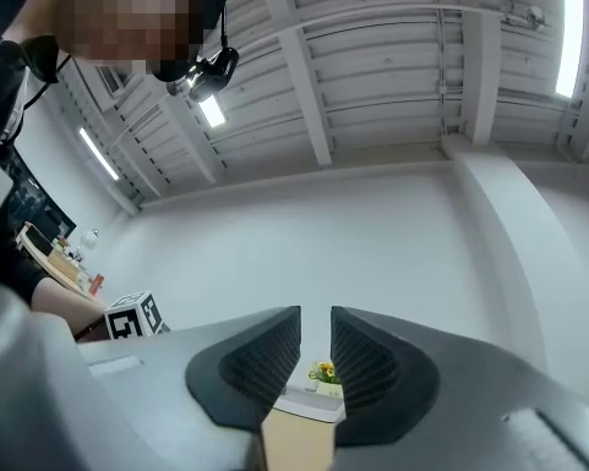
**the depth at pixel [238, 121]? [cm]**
~185.3 centimetres.

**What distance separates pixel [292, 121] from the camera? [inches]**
~67.1 inches.

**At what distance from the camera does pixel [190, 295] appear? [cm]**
~170.4 centimetres.

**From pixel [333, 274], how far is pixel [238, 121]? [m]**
~1.902 metres.

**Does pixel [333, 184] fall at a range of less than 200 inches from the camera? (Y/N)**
Y.

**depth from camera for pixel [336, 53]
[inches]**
~42.5 inches.

